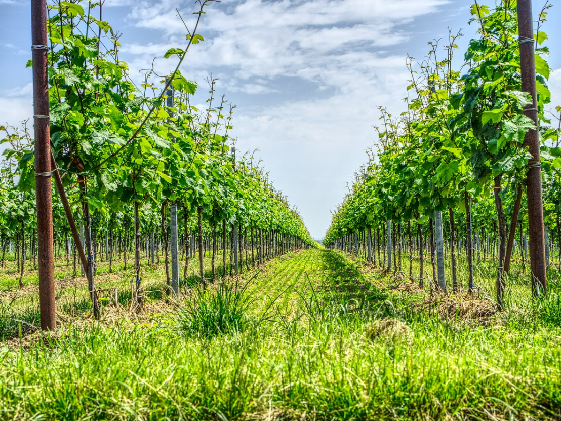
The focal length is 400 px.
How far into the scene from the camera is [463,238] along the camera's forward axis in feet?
105

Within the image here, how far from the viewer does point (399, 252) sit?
507 inches

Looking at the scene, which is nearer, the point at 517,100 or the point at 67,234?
the point at 517,100

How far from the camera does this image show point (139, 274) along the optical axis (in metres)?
7.55

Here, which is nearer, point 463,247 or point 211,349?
point 211,349

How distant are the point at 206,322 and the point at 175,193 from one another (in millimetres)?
4158

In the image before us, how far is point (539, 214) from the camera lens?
4528 mm

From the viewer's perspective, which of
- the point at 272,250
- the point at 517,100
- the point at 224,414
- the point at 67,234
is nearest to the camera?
the point at 224,414

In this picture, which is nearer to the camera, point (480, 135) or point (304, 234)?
point (480, 135)

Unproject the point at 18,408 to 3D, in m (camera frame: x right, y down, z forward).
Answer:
(-1.69, 1.28, 2.59)

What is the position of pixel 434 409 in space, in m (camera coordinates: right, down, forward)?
(0.97, 1.25, 2.48)

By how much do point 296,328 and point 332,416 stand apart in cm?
143

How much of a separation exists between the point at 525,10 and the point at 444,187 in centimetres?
284

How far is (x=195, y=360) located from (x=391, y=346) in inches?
62.6

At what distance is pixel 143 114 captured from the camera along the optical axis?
22.1ft

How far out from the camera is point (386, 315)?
5.92 meters

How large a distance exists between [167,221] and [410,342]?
22.4 metres

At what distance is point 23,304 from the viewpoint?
963 centimetres

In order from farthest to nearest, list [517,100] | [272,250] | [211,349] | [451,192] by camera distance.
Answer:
[272,250] > [451,192] > [517,100] > [211,349]

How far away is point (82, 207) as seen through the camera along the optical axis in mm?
6080

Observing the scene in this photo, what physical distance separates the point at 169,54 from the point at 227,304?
3.12 meters

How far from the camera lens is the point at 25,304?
9.79 metres

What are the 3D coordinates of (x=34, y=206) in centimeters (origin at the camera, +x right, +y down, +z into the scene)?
(-1016, -14, 1656)
